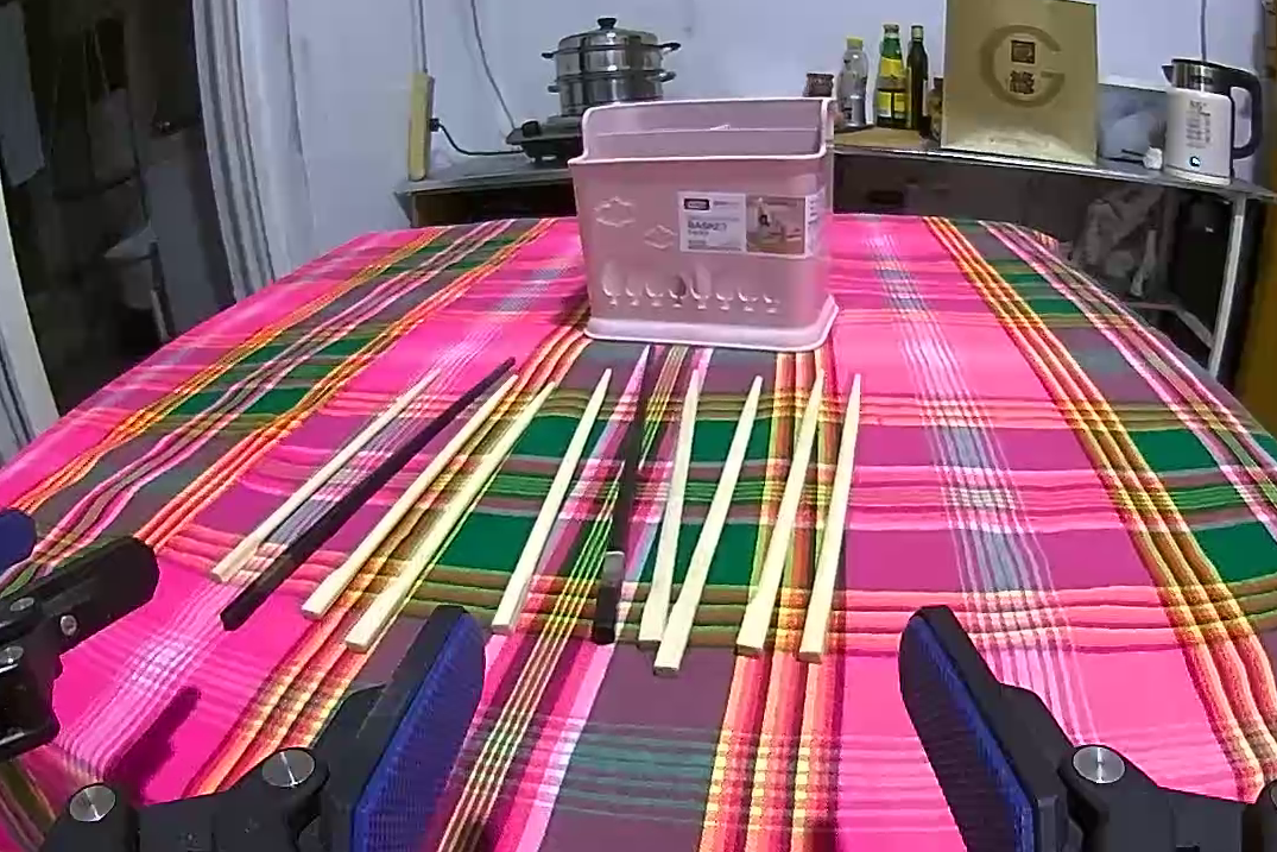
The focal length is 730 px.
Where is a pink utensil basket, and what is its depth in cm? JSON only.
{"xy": [701, 201], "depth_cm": 38.4}
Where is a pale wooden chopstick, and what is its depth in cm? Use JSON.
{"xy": [760, 608], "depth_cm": 21.9}
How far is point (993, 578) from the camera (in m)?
0.224
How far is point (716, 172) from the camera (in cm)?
37.3
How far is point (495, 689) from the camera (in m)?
0.196
